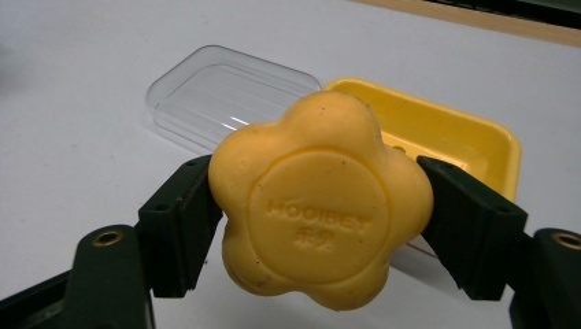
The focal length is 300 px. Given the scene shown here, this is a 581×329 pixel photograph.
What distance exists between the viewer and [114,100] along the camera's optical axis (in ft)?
0.871

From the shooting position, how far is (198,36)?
0.329 meters

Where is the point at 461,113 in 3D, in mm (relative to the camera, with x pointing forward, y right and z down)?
(194, 112, -33)

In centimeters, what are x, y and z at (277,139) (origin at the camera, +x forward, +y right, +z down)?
(7.2, -0.3, -0.6)

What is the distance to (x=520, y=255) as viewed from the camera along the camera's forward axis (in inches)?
2.61

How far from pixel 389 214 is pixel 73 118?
0.923ft

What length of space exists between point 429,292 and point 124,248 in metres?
0.159

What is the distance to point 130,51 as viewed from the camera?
31.2 centimetres

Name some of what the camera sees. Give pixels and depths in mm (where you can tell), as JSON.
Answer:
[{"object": "clear lid", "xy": [228, 96]}, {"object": "yellow flower-shaped soap", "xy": [318, 202], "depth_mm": 71}]

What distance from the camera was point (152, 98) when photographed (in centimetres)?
26.5

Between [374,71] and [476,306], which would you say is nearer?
[476,306]

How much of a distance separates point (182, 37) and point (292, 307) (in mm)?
299

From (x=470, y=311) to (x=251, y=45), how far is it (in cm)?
29.1

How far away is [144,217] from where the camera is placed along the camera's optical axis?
66 millimetres

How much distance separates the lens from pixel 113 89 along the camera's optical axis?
0.274m

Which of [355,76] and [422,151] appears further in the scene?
[355,76]

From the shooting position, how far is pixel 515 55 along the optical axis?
11.64 inches

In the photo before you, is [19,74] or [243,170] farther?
[19,74]
